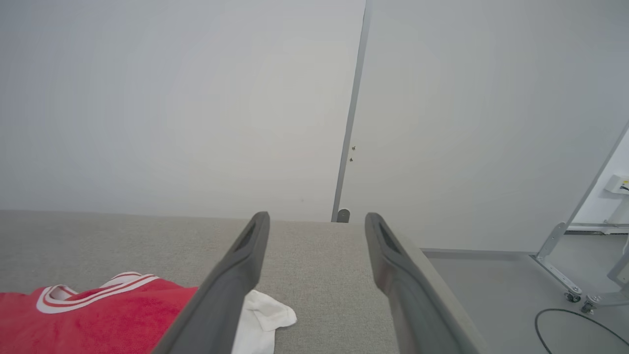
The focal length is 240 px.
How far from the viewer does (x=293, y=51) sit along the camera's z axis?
0.558 metres

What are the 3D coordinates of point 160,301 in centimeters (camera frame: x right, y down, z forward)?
(-17.0, 11.7, 26.2)

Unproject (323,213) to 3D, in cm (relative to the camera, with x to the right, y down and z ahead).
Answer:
(2.8, 5.8, 77.6)

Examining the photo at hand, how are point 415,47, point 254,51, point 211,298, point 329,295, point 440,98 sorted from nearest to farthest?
point 211,298
point 329,295
point 254,51
point 415,47
point 440,98

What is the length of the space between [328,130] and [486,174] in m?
0.589

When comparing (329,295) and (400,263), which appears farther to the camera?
(329,295)

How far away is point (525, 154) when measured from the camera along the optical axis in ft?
2.634

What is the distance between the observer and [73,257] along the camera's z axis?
366 mm

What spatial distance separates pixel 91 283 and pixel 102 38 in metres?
0.521

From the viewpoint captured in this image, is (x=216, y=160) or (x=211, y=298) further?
(x=216, y=160)

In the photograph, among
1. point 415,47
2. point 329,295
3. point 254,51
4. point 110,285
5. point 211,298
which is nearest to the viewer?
point 211,298

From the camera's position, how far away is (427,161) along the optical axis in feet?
2.557

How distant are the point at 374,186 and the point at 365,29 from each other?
0.440m

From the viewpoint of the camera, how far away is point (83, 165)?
24.54 inches

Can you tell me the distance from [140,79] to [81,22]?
0.503 ft

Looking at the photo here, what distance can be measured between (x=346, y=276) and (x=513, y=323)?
80.3 cm

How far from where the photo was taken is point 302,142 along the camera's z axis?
2.166 ft

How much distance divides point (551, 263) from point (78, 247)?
161.9 centimetres

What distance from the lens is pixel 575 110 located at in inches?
29.30

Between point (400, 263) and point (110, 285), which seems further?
point (110, 285)

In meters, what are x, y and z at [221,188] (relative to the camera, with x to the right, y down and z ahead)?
(-0.270, -0.022, 0.696)

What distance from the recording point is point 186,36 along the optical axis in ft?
1.708

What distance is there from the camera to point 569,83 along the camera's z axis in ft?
2.296
